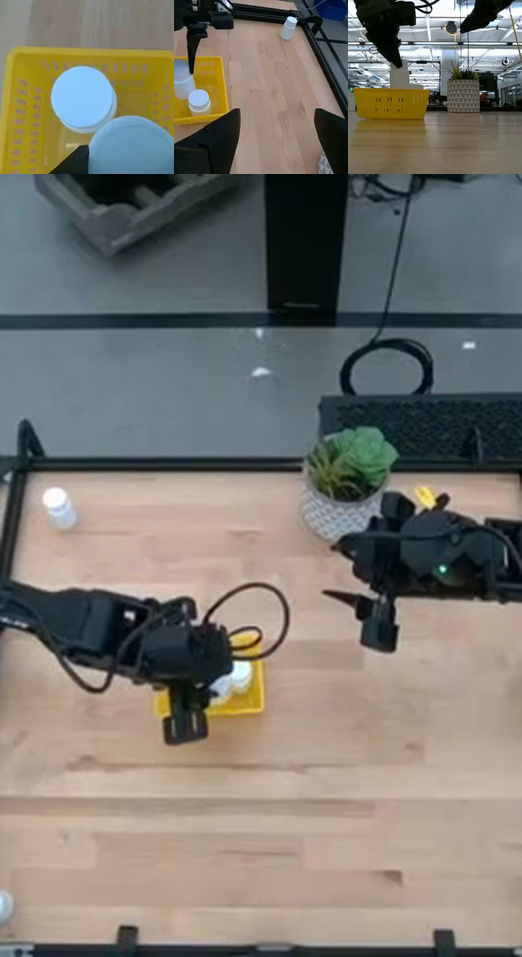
nearer to lens (the shallow yellow plastic basket at (166,82) / the small white cylindrical pill bottle at (135,164)) ... the small white cylindrical pill bottle
more remote of the spot at pixel (38,43) and the spot at pixel (164,136) ... the spot at pixel (38,43)
distance between the spot at pixel (26,10) and the small white cylindrical pill bottle at (135,164) ... 19.7 centimeters
distant one of the spot at pixel (103,163), the spot at pixel (94,15) ... the spot at pixel (94,15)
camera-to-spot at pixel (87,109) distance ... 14.2 centimeters
depth of the spot at pixel (26,10) ... 24.4 centimeters
d(the shallow yellow plastic basket at (166,82), the spot at pixel (94,15)) ... 10.1 centimeters
